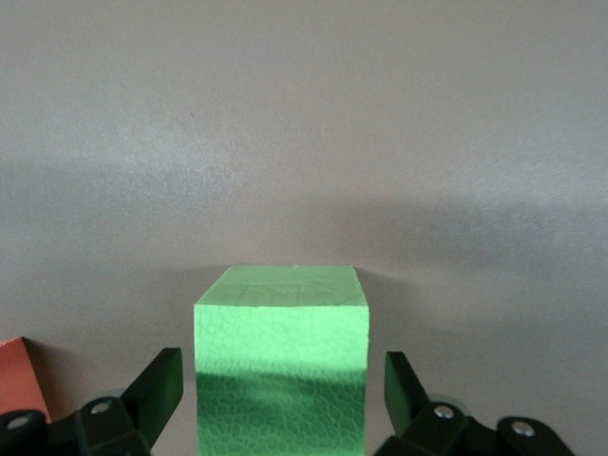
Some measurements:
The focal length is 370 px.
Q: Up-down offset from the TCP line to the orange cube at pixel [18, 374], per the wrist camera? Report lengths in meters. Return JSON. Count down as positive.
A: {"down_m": 0.012}
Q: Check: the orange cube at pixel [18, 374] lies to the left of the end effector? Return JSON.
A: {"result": true}
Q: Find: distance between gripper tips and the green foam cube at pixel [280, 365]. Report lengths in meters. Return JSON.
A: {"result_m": 0.041}
